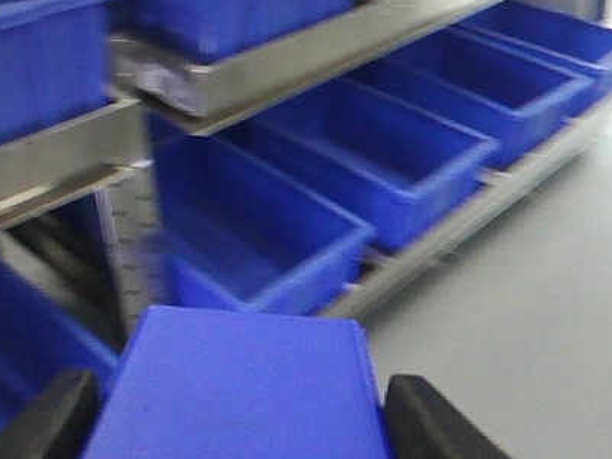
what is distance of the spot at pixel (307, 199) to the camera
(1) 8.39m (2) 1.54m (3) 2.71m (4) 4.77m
2
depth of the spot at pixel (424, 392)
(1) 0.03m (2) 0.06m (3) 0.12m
3
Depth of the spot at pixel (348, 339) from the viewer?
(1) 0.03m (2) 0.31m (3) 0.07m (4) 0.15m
4
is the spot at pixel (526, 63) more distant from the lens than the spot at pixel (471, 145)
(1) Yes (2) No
1
